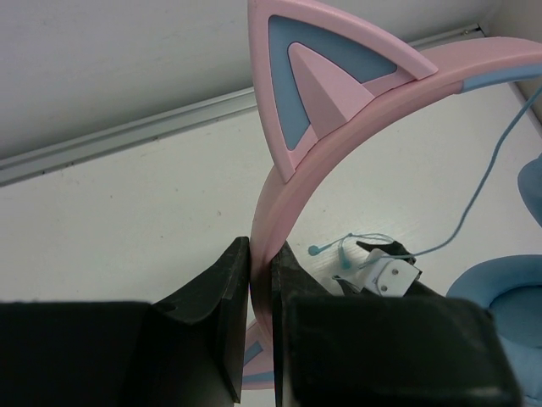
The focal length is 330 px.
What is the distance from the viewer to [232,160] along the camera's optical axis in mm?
572

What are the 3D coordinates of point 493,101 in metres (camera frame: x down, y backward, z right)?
(-0.202, -0.642, 0.433)

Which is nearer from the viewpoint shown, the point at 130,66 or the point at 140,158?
the point at 130,66

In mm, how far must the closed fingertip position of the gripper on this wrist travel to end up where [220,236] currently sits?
394

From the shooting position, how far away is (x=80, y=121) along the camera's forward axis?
56.7 centimetres

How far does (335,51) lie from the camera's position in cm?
9.5

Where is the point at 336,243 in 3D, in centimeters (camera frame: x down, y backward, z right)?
(6.4, -54.5, 10.5)

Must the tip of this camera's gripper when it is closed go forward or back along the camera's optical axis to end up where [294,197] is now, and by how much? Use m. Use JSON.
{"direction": "back", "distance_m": 0.038}

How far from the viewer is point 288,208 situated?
11.3 centimetres

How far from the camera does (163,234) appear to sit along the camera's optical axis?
529 millimetres

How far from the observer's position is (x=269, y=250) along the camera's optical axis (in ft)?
0.396

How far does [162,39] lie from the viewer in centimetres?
48.4

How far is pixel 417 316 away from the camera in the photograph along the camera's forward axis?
3.4 cm

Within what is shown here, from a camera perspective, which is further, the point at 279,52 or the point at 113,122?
the point at 113,122

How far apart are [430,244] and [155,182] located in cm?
47.4

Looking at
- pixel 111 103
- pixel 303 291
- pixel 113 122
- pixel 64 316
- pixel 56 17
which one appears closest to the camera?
pixel 64 316

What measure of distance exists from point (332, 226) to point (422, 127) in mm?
262

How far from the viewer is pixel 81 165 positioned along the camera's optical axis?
0.554 meters

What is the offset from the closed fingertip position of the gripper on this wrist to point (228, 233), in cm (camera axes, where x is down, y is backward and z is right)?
(3.0, -38.7, -6.6)

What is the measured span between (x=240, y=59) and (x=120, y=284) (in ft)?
1.380

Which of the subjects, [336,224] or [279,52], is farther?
[336,224]

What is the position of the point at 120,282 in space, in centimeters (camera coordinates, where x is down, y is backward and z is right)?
(12.0, -50.5, -23.3)

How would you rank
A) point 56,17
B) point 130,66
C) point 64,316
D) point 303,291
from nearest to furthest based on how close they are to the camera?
1. point 64,316
2. point 303,291
3. point 56,17
4. point 130,66

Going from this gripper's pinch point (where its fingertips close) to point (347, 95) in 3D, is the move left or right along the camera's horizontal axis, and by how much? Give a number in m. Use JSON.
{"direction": "right", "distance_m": 0.028}

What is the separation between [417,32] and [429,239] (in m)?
0.433

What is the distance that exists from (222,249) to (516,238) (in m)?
0.506

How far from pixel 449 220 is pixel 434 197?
4.7cm
